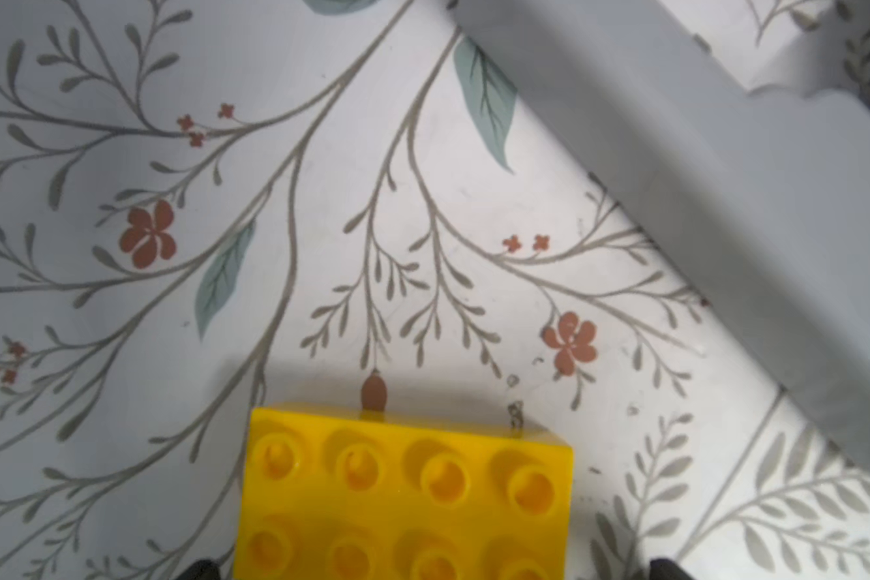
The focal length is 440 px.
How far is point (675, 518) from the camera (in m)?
0.100
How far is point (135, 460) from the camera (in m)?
0.108
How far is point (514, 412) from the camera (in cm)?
10.3
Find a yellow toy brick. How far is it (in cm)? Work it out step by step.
Location: (392, 510)
Edges: (242, 495), (568, 532)
Size in the image = √((568 - 242)² + (532 - 495)²) = 328 px
Real size ≈ 6.4 cm
Distance = focal length × real size / size in the image = 440 × 6.4 / 328 = 8.6 cm
